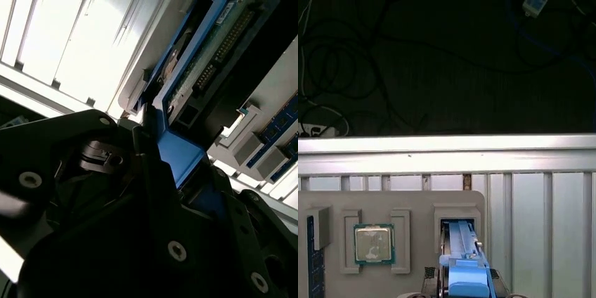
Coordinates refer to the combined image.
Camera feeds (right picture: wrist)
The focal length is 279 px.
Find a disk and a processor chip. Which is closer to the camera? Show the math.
Disk: at (464, 270), depth ~ 12.9 cm
Processor chip: at (375, 243), depth ~ 25.3 cm
Compare the depths: 12.9 < 25.3
Closer: disk
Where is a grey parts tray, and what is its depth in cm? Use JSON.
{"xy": [377, 200], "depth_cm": 26.4}
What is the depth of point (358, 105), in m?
1.10
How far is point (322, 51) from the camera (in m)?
1.09
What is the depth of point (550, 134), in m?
0.27
